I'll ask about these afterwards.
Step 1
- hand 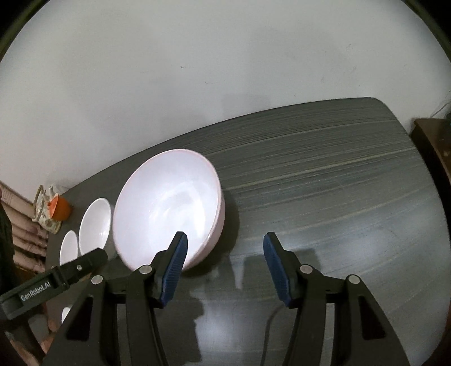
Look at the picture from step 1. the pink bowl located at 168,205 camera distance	23.2 cm.
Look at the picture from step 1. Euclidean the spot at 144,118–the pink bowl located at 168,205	19.3 cm.
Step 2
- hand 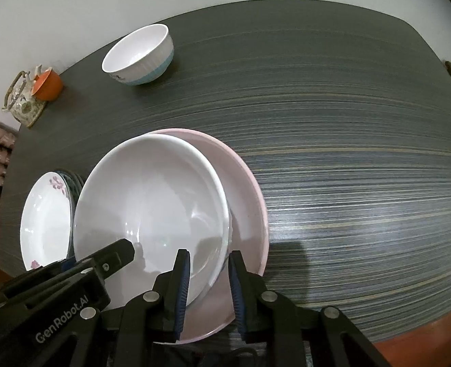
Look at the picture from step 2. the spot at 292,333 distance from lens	5.1 cm.
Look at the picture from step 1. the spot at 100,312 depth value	4.2 cm.
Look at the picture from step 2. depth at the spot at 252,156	20.5 cm.
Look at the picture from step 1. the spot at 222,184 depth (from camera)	26.2 cm.
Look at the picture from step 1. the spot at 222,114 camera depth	31.2 cm.
